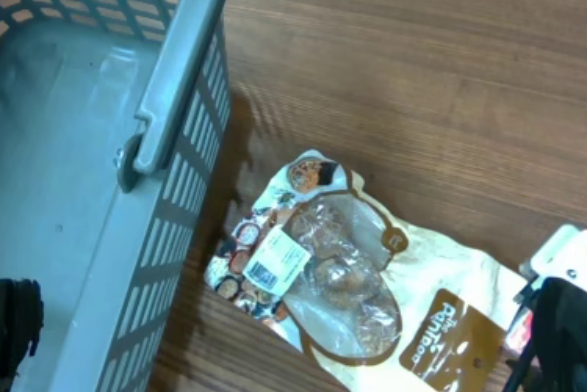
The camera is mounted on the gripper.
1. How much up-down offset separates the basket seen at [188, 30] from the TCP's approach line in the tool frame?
Looks like 2 centimeters up.
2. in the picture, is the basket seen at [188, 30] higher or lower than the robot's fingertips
The basket seen at [188, 30] is higher in the picture.
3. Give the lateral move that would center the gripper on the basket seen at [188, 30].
I'd say 3 centimeters left.
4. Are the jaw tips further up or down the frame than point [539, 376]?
The jaw tips are further up in the frame.
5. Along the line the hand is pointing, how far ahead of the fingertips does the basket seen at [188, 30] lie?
Looks like 12 centimeters.
